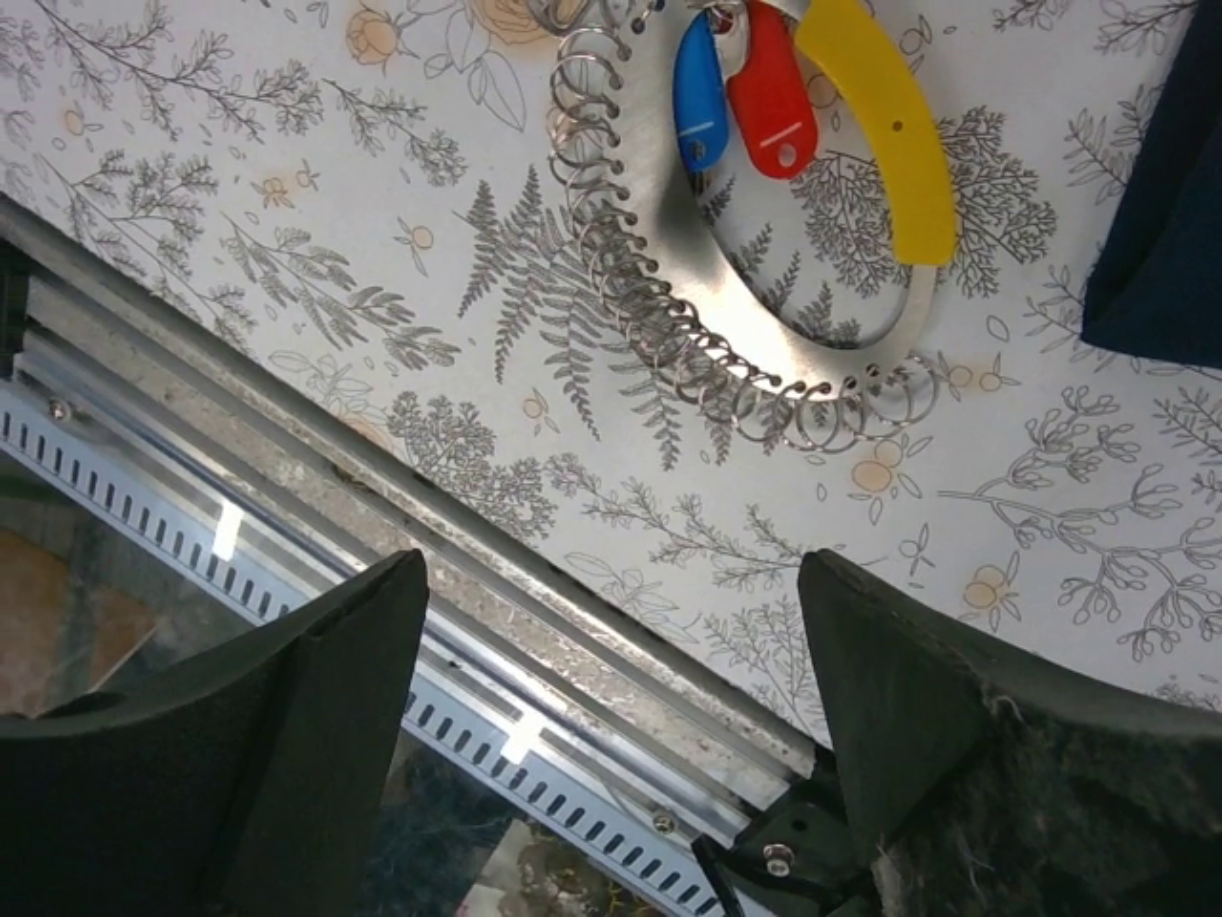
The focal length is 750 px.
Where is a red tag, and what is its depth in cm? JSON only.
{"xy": [770, 104], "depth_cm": 21.3}
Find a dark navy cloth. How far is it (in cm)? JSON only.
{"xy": [1156, 281], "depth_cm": 18.4}
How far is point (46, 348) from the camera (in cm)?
35.2
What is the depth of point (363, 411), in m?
0.310
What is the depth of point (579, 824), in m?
0.369
